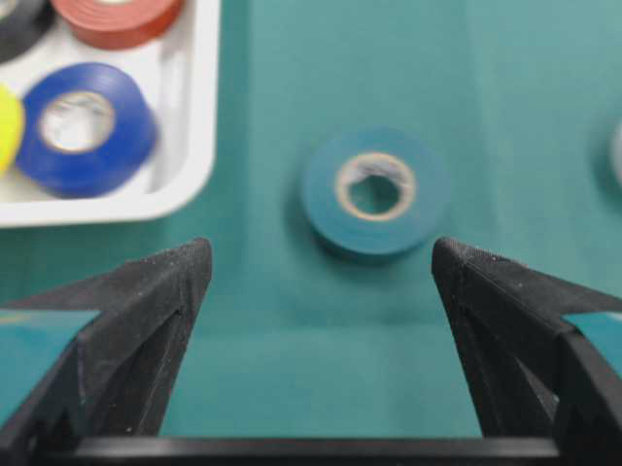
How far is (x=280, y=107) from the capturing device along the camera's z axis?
35.2cm

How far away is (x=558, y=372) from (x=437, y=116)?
0.27 m

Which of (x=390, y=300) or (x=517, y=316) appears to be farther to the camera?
(x=390, y=300)

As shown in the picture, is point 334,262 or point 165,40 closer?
point 334,262

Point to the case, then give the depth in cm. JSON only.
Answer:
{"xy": [199, 117], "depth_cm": 30.1}

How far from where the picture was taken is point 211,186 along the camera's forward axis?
33.4 cm

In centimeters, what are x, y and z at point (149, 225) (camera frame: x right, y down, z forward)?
(-8.2, 0.2, 32.7)

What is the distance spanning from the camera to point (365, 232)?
302 millimetres

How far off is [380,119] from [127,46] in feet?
0.50

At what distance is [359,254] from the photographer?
11.89 inches

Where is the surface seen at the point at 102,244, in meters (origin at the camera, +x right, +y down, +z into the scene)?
(-0.106, 0.012, 0.324)

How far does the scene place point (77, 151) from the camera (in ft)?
1.06

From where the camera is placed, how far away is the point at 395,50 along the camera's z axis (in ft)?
1.20

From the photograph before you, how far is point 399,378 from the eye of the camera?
29.3 cm

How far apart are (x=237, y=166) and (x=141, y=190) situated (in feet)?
0.17

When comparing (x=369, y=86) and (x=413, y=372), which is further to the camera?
(x=369, y=86)

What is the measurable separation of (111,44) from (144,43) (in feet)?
0.06

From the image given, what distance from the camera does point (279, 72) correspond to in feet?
1.19

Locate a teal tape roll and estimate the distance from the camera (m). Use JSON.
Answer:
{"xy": [375, 190], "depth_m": 0.331}
